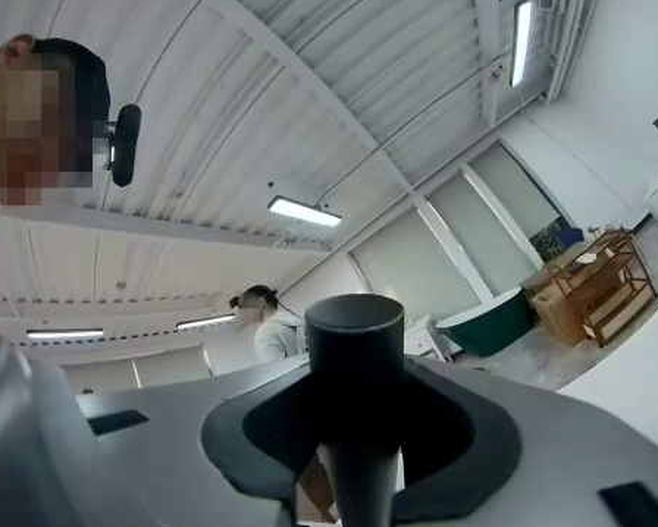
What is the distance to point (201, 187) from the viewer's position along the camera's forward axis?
6.549 ft

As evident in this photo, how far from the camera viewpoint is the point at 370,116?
2.048 m

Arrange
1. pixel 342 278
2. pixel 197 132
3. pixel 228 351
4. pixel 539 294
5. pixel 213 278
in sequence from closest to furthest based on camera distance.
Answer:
pixel 197 132 < pixel 539 294 < pixel 213 278 < pixel 342 278 < pixel 228 351

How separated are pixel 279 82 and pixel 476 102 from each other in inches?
110.53

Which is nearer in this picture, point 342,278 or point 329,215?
point 329,215

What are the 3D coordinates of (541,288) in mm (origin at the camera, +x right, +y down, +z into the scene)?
(2471, 352, 1923)

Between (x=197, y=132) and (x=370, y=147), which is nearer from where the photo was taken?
(x=197, y=132)

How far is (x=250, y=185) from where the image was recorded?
2.282 metres

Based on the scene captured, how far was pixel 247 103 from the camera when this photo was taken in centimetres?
145.9

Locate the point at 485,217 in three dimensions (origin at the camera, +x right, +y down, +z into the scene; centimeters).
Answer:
(258.8, -73.4, 308.4)

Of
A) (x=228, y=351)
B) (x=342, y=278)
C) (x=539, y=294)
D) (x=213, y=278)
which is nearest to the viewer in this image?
(x=539, y=294)

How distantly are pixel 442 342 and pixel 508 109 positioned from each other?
4000 millimetres

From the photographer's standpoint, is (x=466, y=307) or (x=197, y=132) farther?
(x=466, y=307)

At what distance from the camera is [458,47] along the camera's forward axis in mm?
1434

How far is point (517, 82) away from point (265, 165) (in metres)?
3.243

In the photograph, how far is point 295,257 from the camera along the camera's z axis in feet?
14.595

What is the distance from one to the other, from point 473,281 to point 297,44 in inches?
147.15

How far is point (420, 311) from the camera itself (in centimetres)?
368.5

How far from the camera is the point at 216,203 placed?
2282mm

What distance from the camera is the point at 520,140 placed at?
8.234 feet

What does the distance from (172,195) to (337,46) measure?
196.6cm

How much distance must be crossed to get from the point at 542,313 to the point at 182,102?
371.2 centimetres

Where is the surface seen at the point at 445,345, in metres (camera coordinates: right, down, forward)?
(1.825, 1.355, 3.157)
